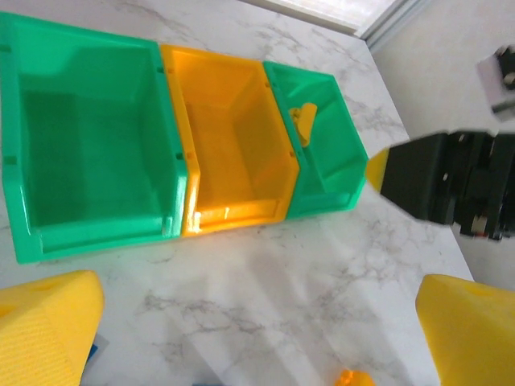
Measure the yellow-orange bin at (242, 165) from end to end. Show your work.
Physical span ≈ 18.3 cm
Edges: (223, 55), (243, 225)
Span in the image = √((243 - 223)² + (225 - 55)²) = 171 px
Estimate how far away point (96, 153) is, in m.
0.30
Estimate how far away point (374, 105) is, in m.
0.62
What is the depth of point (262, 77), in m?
0.35
